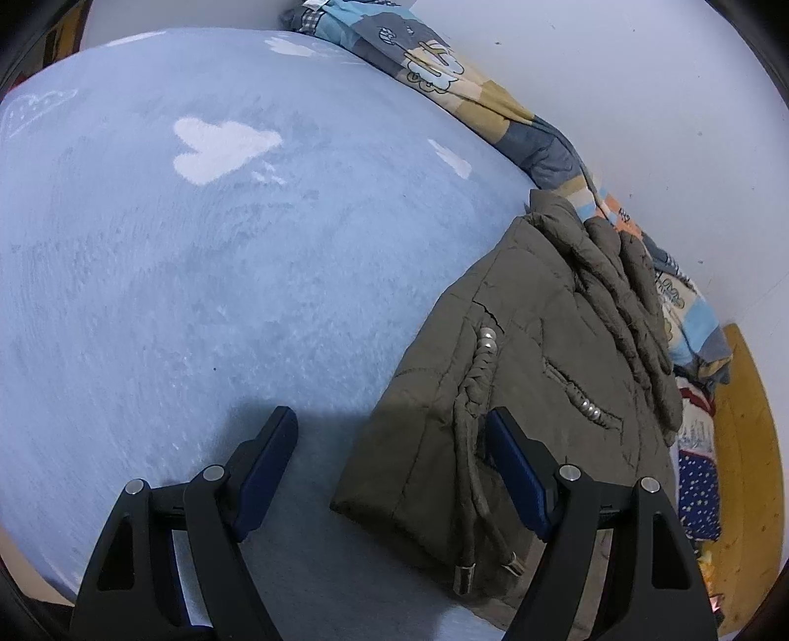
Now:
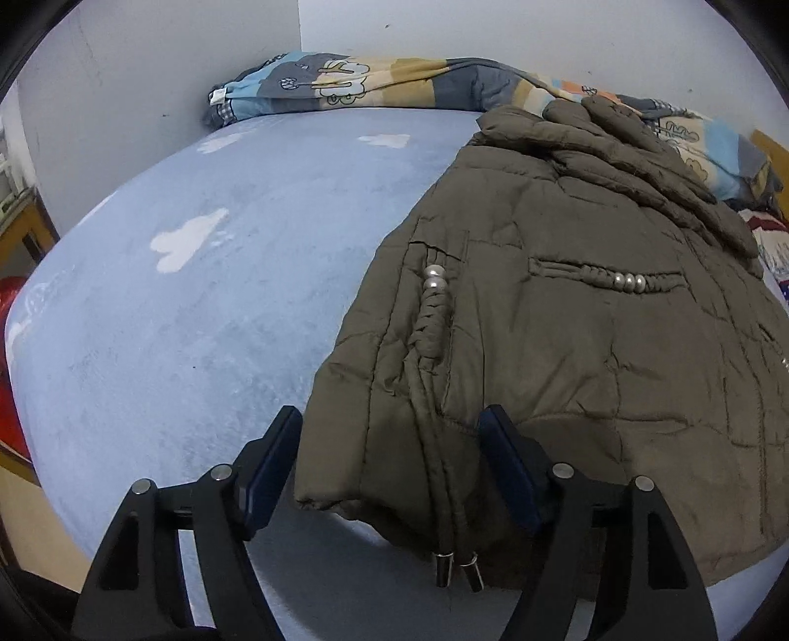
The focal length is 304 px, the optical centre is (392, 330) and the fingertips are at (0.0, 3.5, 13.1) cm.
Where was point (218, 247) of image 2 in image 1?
[261, 185]
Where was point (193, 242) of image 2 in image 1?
[230, 156]
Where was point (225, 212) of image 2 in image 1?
[278, 141]
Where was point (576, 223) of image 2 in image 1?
[578, 344]
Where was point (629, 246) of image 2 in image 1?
[601, 382]
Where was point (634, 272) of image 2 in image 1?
[596, 404]
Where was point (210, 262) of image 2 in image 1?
[247, 201]
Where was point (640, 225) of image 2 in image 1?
[613, 368]
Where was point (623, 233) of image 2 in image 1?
[601, 370]
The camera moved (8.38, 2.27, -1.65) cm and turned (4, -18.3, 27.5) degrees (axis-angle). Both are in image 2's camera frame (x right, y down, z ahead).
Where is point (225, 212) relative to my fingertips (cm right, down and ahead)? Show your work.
In image 1: (278, 141)
Lens distortion: significant, but it mostly cancels in the depth
Corrected for the turn = (278, 141) rotated by (-4, 18.3, -27.5) degrees = (320, 228)
Parallax in x = 320 - 225 = 95 px
Pixels from centre = 320 - 392 = -72 px
Depth = (focal length * move right - pixels from centre * move ahead) / parallax = (304 * 8.38 - (-72) * (-1.65)) / 95 = (2547.52 - 118.8) / 95 = 2428.72 / 95 = 25.6 cm
Right of the camera ~ -16.9 cm
Down from the camera ~ -11.9 cm
Offset = (right, down, depth) - fingertips = (-16.9, -11.9, 25.6) - (0.0, 3.5, 13.1) = (-16.9, -15.4, 12.5) cm
Would closing now pinch that exact spot? no
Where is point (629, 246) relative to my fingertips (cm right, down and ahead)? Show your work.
In image 1: (601, 382)
Lens distortion: too large to triangulate
Depth by eye ~ 15.8 cm
Right of the camera ~ 16.5 cm
Down from the camera ~ -5.8 cm
Offset = (right, down, depth) - fingertips = (16.5, -5.8, 15.8) - (0.0, 3.5, 13.1) = (16.5, -9.3, 2.7) cm
Would closing now pinch that exact spot? no
